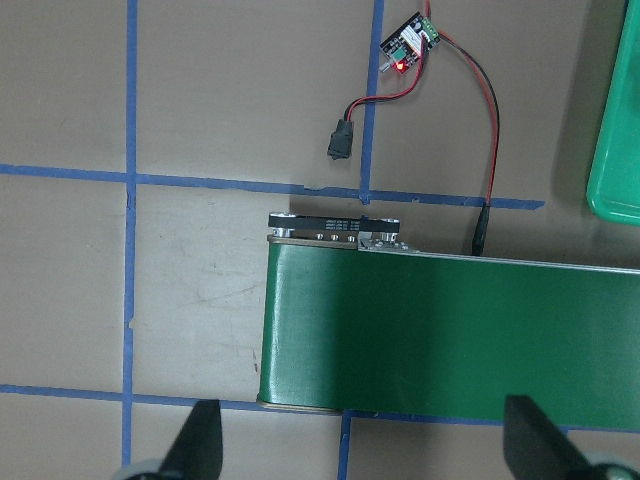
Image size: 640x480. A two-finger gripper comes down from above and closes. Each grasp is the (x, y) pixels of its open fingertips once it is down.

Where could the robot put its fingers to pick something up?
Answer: [[321, 133], [362, 146]]

